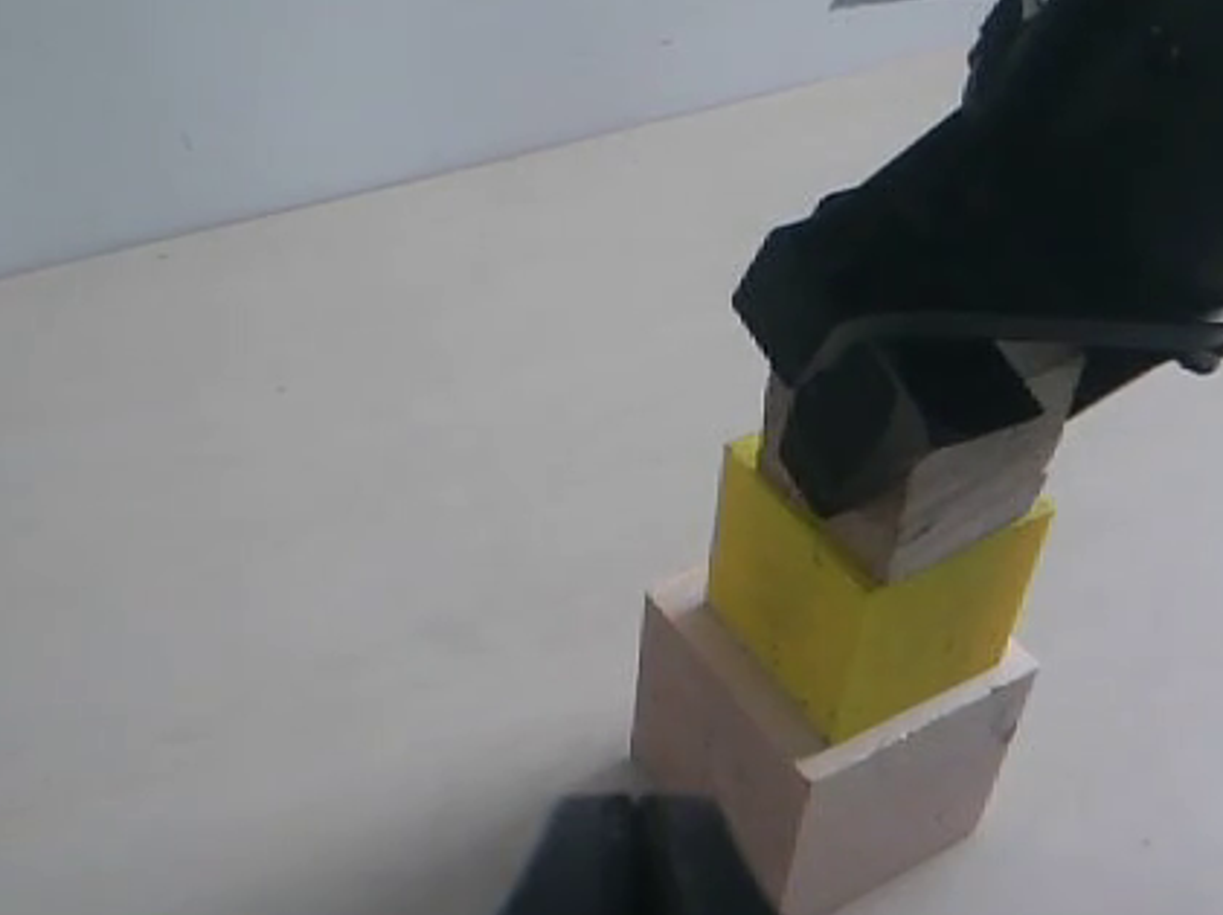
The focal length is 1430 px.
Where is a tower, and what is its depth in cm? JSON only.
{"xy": [849, 678], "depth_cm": 35.2}
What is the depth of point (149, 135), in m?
0.623
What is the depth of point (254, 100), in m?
0.638
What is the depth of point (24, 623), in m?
0.486
